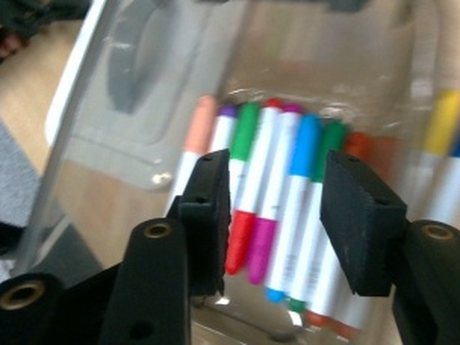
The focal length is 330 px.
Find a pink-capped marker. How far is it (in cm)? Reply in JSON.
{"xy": [265, 223], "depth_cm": 23.6}
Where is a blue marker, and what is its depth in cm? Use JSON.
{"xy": [301, 165], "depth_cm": 23.4}
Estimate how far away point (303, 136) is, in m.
0.24
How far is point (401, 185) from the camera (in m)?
0.12
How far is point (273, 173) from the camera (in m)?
0.24
